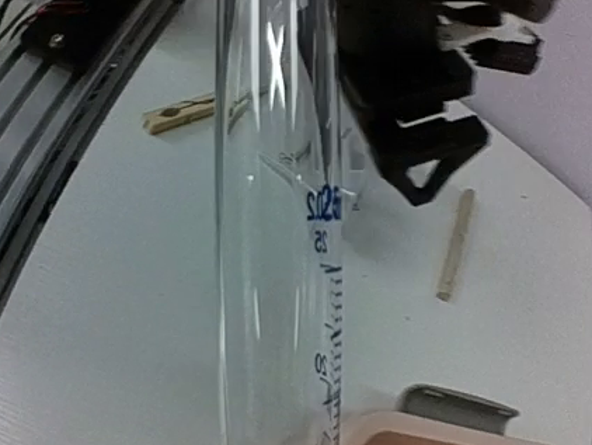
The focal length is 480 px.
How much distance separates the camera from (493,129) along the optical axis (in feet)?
2.17

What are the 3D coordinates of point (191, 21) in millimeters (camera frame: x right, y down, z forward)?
(-108, -212, 470)

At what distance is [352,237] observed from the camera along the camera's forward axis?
0.46 m

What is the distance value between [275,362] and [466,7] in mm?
215

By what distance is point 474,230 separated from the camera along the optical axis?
1.812 feet

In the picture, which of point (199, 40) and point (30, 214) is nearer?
point (30, 214)

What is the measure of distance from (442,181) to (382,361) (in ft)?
0.66

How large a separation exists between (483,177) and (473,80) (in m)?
0.39

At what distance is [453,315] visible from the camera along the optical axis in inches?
19.13

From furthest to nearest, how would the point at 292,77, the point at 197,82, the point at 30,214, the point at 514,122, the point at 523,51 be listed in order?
the point at 514,122
the point at 197,82
the point at 30,214
the point at 523,51
the point at 292,77

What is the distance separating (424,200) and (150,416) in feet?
0.80

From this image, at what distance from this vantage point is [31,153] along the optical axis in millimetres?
335

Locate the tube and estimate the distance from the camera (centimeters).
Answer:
(277, 191), 8.7 centimeters

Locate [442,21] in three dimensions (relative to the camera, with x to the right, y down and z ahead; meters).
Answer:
(0.077, -0.105, 0.230)

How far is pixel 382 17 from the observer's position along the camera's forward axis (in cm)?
21.9

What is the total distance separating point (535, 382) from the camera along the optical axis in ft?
1.69

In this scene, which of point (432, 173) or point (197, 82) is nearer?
point (432, 173)

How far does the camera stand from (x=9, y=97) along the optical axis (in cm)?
34.0
